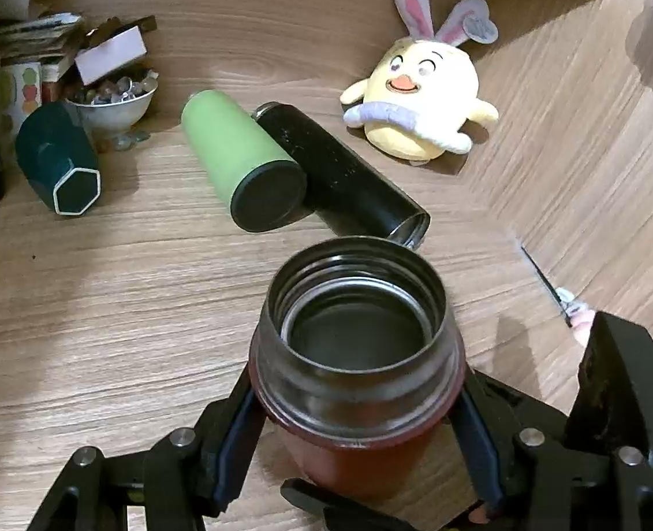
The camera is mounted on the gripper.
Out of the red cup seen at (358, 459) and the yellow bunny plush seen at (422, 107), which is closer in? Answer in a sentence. The red cup is closest.
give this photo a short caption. gripper holding an open flask
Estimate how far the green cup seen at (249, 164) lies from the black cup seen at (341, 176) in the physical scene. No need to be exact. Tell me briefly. roughly 0.08 m
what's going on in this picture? a black gripper is around an open metal-rimmed flask on a wood-grain surface, with other bottles or cups, a bowl and a plush toy behind it.
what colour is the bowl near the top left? the bowl is white.
